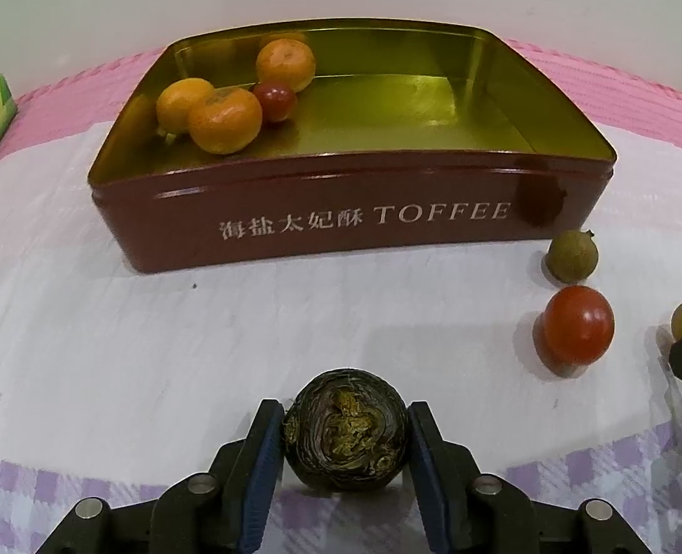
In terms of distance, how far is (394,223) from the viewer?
0.157 m

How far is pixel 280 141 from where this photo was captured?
0.717ft

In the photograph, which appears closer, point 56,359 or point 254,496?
point 254,496

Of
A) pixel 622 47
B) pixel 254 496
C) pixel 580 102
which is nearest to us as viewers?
pixel 254 496

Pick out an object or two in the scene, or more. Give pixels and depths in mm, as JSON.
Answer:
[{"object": "checked cloth", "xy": [27, 325], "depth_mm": 143}, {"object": "dark red rectangular toffee tin", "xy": [341, 213], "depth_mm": 148}, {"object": "small red fruit", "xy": [275, 101], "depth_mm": 212}]

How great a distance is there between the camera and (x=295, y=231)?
15.3 centimetres

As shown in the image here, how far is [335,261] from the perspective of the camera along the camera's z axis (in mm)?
164

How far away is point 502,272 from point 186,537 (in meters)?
0.156

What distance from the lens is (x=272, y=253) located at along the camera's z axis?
16.1cm

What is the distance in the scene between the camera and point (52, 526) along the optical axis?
91mm

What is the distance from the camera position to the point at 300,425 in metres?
0.104

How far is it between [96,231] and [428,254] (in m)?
0.171

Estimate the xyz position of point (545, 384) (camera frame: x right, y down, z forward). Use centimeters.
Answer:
(8.0, 4.1, 13.1)

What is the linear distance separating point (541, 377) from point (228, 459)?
0.384 ft

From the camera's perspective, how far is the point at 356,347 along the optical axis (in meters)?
0.141

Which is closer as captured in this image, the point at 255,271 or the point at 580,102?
the point at 255,271

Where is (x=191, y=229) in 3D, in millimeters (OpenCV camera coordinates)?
(-59, -20, 144)
